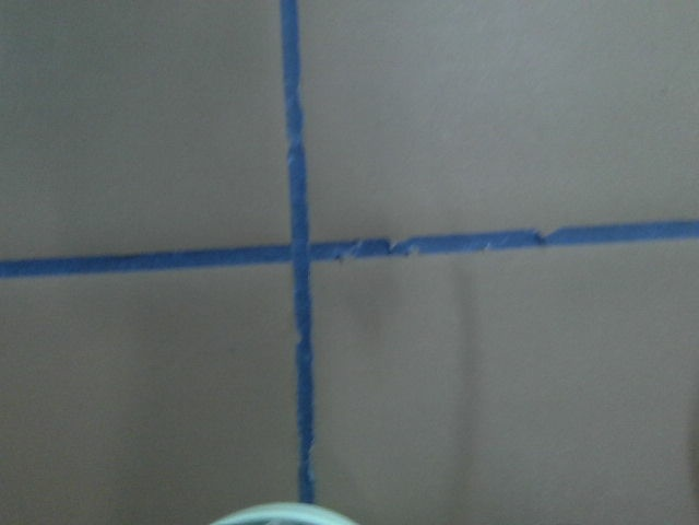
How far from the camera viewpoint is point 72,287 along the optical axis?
30.5cm

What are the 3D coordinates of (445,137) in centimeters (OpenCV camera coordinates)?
(5.6, -7.4, 30.2)

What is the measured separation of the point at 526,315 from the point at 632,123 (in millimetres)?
131

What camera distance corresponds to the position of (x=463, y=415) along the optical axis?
29.7 centimetres

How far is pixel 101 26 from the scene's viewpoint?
1.020ft

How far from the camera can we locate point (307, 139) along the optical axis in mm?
304

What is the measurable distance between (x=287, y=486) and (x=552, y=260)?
0.205m

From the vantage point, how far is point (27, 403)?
0.302m

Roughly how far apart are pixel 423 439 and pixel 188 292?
16.4cm

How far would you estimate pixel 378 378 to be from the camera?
298 mm

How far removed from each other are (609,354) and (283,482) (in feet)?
0.678

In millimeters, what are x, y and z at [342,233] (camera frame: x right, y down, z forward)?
(-5, -16, 301)

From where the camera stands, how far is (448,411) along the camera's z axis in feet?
0.975

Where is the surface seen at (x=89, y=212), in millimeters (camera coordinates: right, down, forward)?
(-159, -29, 306)

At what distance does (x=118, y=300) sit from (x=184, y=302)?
0.131 feet

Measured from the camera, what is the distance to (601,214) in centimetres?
29.9

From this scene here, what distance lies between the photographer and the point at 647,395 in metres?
0.297

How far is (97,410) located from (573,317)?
0.288m
